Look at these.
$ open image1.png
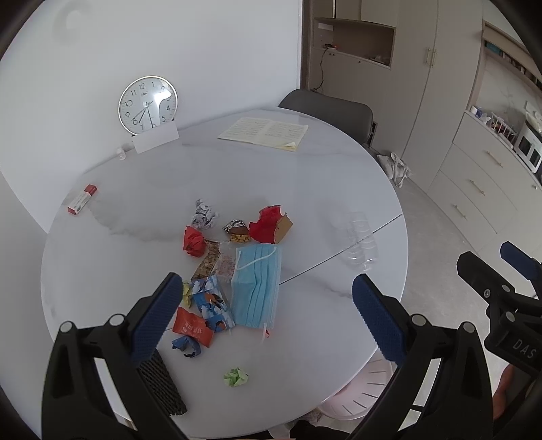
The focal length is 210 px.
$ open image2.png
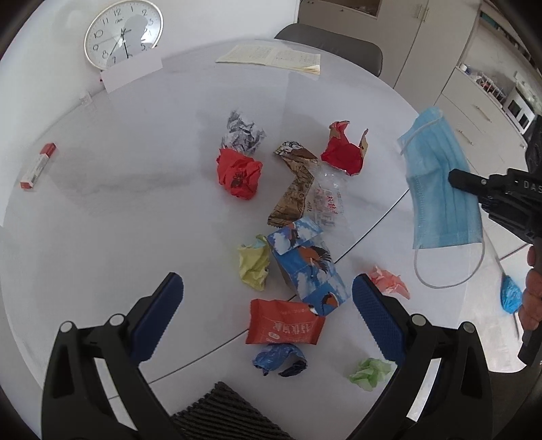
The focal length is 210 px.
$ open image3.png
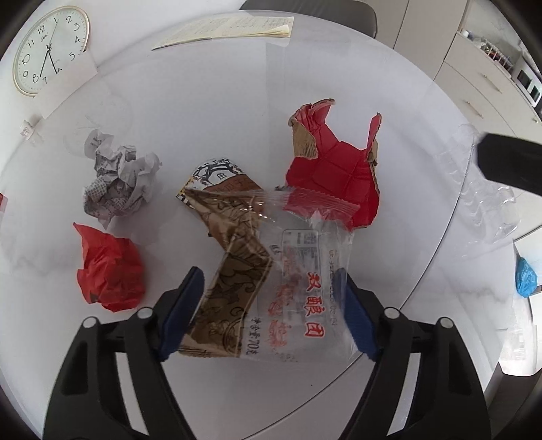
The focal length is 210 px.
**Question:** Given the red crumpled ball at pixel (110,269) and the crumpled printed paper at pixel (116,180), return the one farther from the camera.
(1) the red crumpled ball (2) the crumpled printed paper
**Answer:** 2

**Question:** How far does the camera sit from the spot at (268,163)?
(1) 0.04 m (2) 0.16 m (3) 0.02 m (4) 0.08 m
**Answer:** 2

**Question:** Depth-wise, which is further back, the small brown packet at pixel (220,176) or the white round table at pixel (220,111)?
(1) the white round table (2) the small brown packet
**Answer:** 1

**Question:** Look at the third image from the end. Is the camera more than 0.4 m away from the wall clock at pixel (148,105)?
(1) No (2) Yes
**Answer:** 2

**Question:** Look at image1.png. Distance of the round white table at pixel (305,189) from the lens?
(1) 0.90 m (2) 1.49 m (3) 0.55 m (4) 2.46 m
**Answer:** 3

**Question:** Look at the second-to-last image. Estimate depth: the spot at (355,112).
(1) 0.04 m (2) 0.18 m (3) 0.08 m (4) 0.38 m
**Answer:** 4

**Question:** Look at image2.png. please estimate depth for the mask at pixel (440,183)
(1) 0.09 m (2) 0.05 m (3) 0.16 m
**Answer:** 3

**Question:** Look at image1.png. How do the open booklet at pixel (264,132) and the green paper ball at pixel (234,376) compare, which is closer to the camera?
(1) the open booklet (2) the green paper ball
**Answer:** 2

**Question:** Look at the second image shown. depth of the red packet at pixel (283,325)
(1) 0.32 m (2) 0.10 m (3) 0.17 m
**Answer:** 3

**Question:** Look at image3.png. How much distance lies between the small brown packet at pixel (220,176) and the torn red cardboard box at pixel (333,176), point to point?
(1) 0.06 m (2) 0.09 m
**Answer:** 2

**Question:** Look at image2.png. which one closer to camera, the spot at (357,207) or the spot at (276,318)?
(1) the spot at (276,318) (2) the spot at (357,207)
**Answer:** 1

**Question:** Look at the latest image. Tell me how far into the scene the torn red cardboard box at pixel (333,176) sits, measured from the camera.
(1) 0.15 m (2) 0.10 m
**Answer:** 1

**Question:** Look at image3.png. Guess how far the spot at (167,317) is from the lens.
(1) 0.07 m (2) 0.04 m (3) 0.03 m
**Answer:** 1

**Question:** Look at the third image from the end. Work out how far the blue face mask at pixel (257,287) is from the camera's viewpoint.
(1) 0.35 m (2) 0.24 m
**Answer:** 1

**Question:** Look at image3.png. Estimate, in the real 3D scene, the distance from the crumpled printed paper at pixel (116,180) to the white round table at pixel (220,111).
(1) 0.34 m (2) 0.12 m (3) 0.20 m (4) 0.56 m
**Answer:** 2

